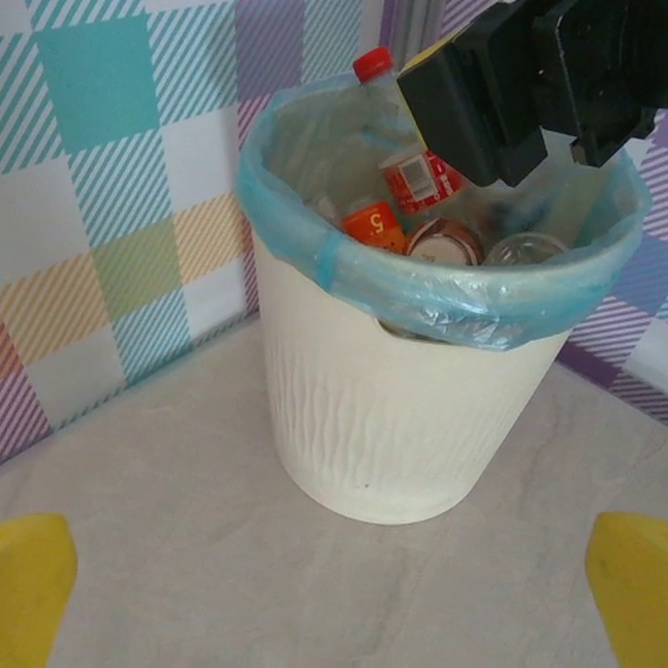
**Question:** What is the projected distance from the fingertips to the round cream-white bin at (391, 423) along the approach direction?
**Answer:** Roughly 24.1 centimetres.

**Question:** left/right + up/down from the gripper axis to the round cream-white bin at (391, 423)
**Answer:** It's 4.5 centimetres to the right and 14.5 centimetres down in the gripper's frame.

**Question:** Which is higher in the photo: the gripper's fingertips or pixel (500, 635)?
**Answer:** The gripper's fingertips are higher in the photo.

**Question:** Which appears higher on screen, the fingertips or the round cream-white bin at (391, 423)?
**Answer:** In the picture, the round cream-white bin at (391, 423) appears higher than the fingertips.

